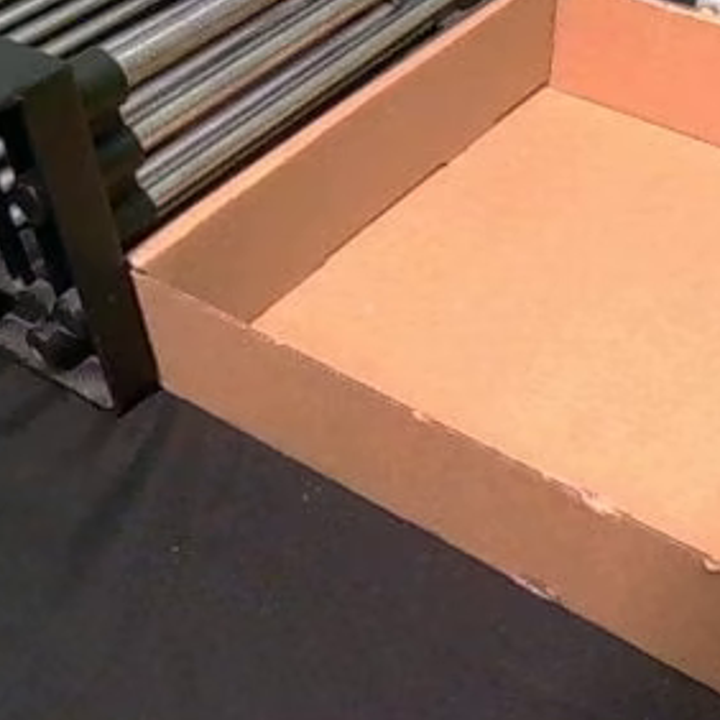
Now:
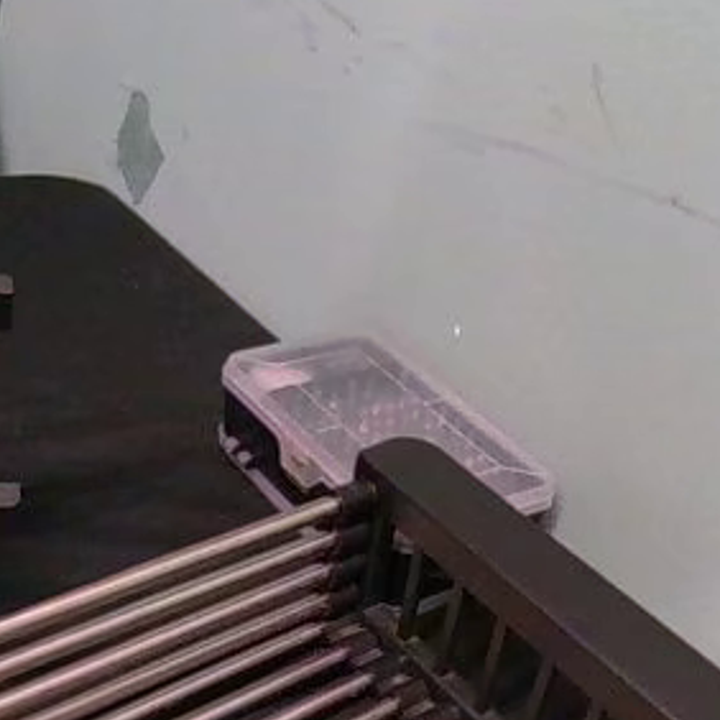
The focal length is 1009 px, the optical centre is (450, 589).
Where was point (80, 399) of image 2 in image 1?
out of view
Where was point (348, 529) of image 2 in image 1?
out of view
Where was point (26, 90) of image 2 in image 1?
out of view
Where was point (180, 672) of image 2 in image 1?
out of view
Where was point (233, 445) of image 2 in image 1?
out of view
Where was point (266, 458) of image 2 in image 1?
out of view
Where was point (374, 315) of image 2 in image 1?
out of view
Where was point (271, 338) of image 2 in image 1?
out of view
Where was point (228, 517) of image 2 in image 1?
out of view
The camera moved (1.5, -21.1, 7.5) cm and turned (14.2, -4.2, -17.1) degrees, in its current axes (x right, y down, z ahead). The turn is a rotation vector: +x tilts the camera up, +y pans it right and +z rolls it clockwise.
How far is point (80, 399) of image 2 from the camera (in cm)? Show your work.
Same point in image 1: out of view, so can't triangulate
Estimated depth ~ 53.1 cm
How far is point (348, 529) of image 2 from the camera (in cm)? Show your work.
Same point in image 1: out of view, so can't triangulate
Estimated depth ~ 37.8 cm
